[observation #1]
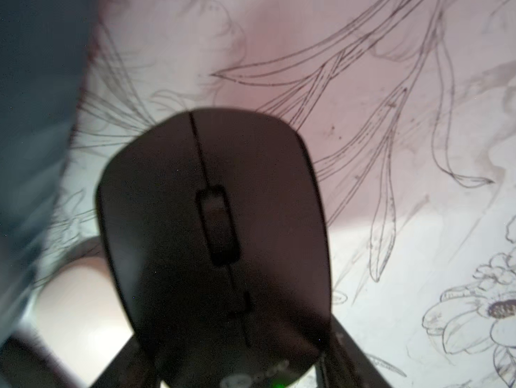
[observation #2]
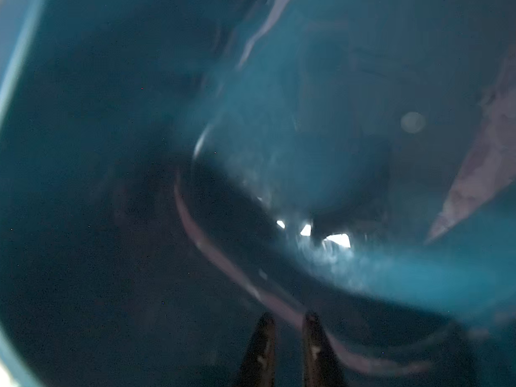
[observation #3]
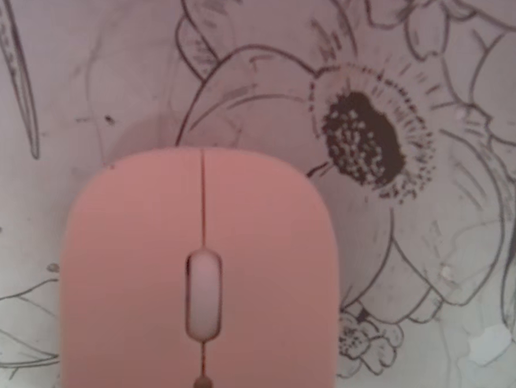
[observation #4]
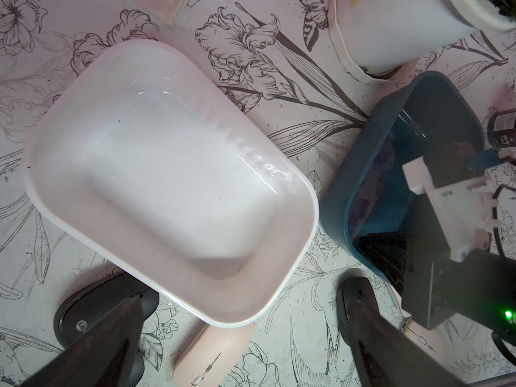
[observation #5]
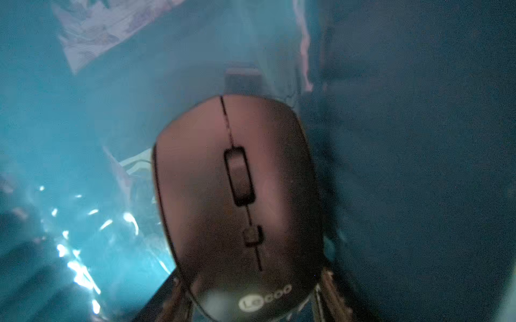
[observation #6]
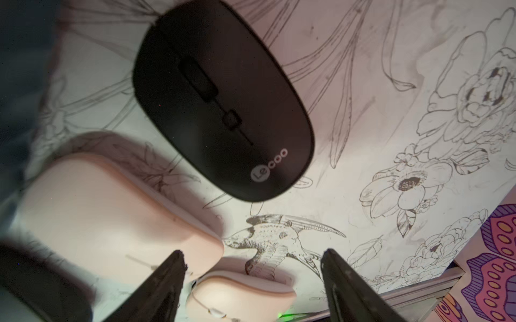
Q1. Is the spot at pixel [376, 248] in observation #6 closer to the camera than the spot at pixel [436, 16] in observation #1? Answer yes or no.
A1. No

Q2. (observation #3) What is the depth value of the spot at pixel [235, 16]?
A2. About 8 centimeters

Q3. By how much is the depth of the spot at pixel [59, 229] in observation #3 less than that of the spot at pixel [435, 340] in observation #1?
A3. 8 centimeters

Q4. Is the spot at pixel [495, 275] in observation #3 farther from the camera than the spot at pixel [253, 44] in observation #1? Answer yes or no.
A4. Yes

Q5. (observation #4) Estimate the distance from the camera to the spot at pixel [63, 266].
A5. About 21 centimeters

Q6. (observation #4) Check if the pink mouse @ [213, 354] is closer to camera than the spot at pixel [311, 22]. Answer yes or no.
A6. Yes

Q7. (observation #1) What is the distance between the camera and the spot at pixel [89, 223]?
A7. About 11 centimeters

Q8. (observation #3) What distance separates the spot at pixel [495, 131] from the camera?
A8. About 10 centimeters

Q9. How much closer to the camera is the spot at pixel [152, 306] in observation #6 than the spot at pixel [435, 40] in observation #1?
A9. 3 centimeters

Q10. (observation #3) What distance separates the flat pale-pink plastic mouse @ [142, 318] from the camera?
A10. About 7 centimeters

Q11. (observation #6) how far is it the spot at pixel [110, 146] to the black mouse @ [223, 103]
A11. About 7 centimeters

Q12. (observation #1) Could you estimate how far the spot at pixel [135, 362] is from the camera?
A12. About 6 centimeters

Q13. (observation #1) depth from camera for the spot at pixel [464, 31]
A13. About 10 centimeters

